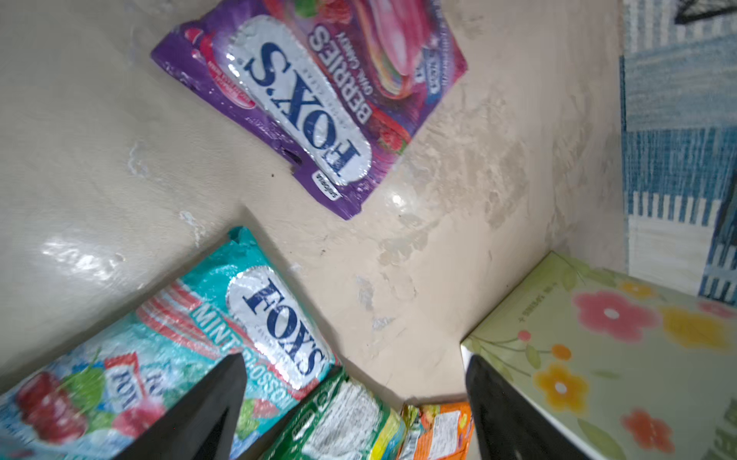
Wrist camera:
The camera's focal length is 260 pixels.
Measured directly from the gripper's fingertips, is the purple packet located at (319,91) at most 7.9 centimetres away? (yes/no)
no
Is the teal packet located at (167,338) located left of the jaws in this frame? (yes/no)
yes
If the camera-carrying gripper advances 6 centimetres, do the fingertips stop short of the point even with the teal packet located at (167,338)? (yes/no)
no
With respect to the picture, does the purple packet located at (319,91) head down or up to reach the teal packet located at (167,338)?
down
